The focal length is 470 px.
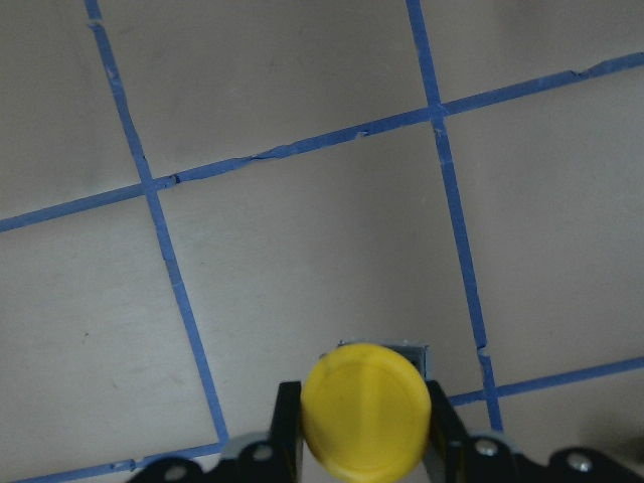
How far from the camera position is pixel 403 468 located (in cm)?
13.7

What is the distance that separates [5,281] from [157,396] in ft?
0.547

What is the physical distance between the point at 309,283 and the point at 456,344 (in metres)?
0.135

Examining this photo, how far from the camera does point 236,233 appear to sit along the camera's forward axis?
38.9 centimetres

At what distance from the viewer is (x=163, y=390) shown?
0.419m

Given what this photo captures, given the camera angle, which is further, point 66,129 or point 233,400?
point 233,400

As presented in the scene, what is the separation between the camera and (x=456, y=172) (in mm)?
370

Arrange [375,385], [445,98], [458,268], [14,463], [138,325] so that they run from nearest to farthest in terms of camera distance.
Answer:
[375,385] < [445,98] < [458,268] < [138,325] < [14,463]

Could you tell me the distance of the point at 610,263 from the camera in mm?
376

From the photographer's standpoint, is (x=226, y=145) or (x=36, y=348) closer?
(x=226, y=145)

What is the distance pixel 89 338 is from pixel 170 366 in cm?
7.6

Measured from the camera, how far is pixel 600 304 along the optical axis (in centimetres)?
38.3

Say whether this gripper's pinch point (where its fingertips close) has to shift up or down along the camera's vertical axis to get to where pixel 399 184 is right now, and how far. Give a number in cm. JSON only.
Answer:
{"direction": "up", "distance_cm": 10.3}

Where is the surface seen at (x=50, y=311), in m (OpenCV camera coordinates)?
(-0.240, 0.061, 0.411)

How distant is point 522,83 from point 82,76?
344mm

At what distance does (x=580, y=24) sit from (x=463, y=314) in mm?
238

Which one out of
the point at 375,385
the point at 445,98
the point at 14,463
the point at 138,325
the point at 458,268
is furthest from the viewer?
the point at 14,463

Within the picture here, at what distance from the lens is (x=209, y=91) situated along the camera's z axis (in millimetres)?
369

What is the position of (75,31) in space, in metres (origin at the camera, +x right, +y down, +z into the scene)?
(-0.195, -0.165, 0.366)

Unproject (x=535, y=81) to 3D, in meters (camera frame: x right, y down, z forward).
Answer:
(0.161, -0.122, 0.354)

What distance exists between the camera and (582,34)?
0.347 metres

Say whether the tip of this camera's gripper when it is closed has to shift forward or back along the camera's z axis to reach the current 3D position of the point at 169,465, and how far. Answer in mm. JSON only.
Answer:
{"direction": "back", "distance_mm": 56}

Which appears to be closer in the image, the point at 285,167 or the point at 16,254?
the point at 285,167

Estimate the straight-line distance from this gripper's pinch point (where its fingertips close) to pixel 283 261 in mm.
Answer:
239

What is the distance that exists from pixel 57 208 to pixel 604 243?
449mm

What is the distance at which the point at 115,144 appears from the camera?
0.380m

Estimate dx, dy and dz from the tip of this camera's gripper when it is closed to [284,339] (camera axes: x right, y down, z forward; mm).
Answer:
(-46, 27, 244)
